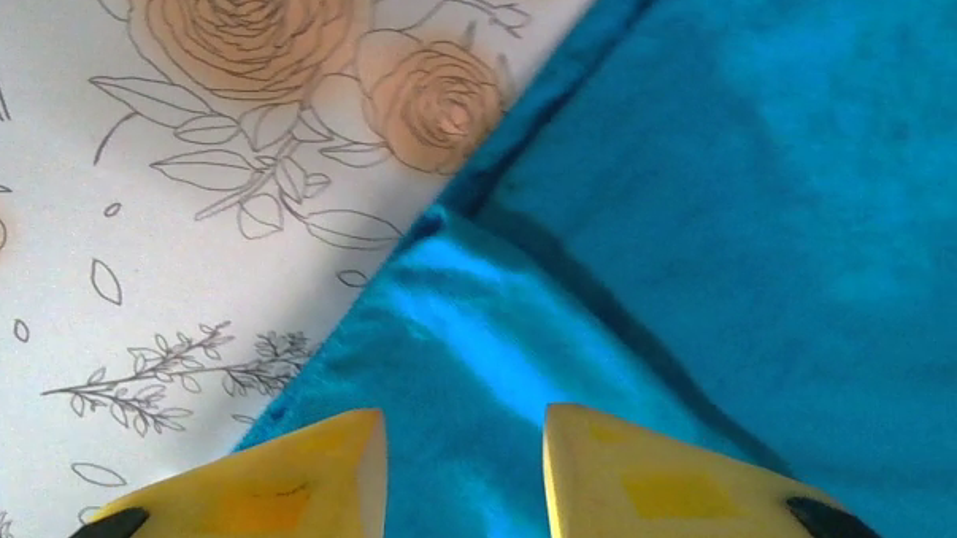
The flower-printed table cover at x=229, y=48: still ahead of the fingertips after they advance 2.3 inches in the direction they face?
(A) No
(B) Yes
A
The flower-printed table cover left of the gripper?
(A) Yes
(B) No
A
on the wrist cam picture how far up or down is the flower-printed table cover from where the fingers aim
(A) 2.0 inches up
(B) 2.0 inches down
A
